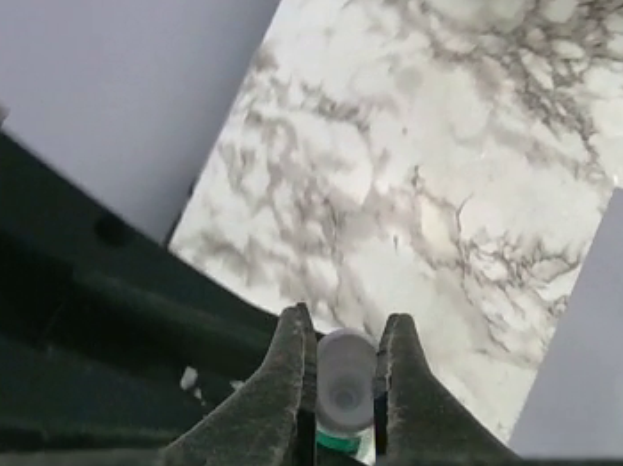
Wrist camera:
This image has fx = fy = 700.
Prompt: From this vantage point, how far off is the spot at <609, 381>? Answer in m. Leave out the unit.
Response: 0.367

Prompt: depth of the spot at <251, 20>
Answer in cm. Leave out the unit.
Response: 70.3

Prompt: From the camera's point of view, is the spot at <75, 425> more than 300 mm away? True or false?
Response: false

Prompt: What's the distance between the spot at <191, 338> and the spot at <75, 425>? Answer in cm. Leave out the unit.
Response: 3.2

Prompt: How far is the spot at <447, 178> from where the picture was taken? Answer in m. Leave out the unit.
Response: 0.479

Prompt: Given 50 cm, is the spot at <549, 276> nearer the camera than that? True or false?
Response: true

